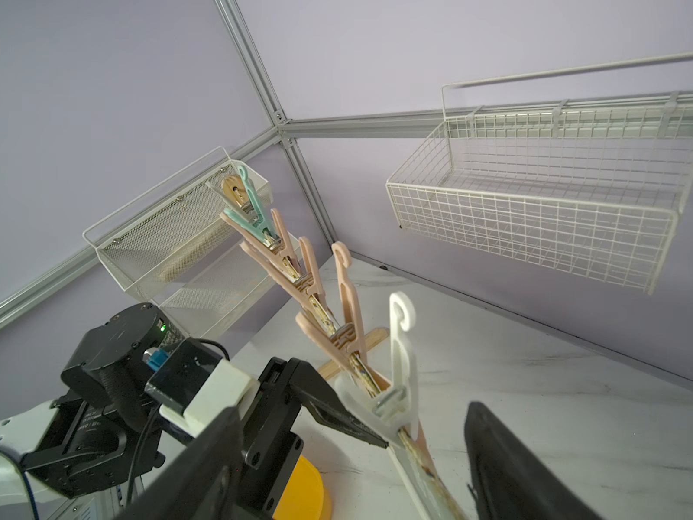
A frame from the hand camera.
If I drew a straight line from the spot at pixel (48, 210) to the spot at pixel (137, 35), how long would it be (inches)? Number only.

13.4

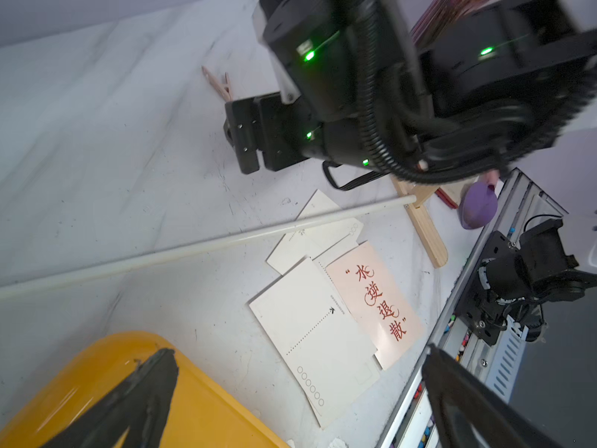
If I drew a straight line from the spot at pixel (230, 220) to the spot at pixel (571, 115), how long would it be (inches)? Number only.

13.0

